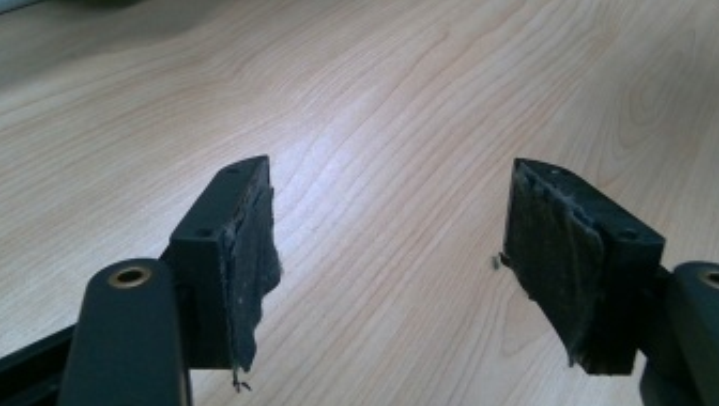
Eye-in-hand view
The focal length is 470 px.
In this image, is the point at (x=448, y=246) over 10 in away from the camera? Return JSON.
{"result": false}
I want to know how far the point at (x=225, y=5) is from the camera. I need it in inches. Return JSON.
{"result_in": 9.5}
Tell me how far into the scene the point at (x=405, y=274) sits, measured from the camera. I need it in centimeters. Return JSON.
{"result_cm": 20.3}
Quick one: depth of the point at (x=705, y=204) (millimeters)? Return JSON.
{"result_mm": 297}
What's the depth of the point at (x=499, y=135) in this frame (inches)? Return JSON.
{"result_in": 10.4}
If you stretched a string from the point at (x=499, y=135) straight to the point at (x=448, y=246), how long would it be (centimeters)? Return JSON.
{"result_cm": 8.4}
